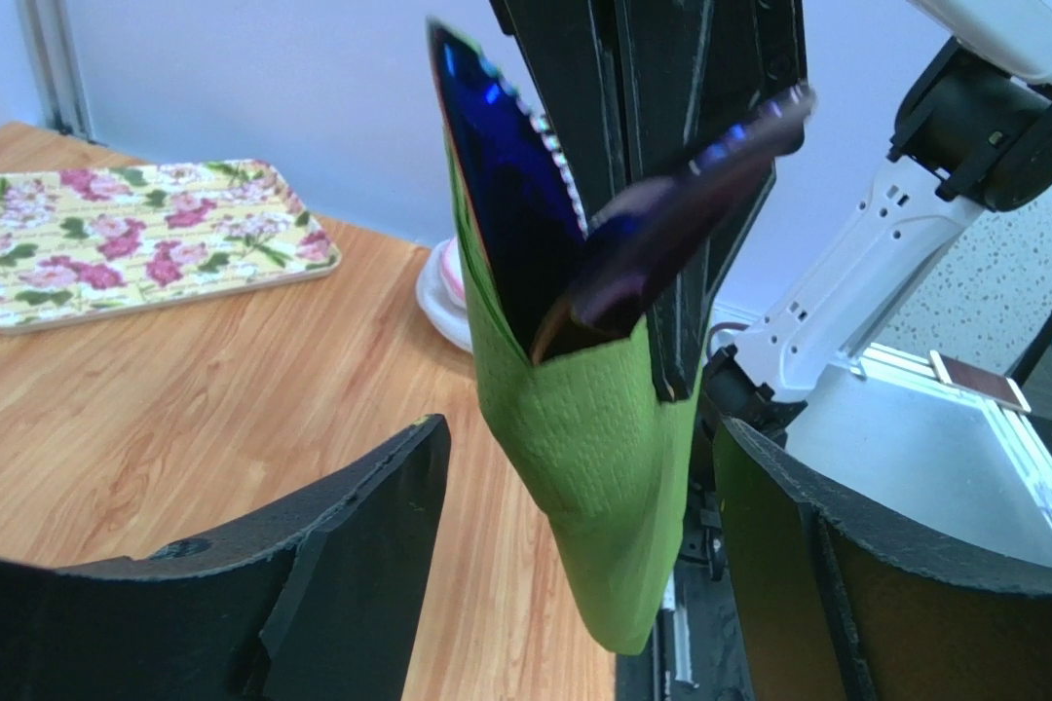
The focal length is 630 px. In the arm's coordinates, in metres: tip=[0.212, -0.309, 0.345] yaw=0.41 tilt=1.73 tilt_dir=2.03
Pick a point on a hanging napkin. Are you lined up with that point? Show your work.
Hanging napkin: pixel (595, 453)
Spot straight below the gripper: (580, 436)
Error right in the picture: about -0.002 m
Error up in the picture: about -0.023 m
Picture right, in the arm's axes = (cos(yaw), sin(yaw)) = (cos(0.41), sin(0.41)) = (0.917, 0.399)
Picture up, in the arm's axes = (-sin(yaw), cos(yaw)) = (-0.399, 0.917)
Move = error right * picture right + error up * picture up = -0.002 * (0.917, 0.399) + (-0.023) * (-0.399, 0.917) = (0.007, -0.022) m
Goal = tip + move = (0.212, -0.309) + (0.007, -0.022) = (0.219, -0.331) m
Length of the move = sqrt(0.007^2 + (-0.022)^2) = 0.023 m
Lined up (within 0.02 m)? 0.023 >= 0.02, so no
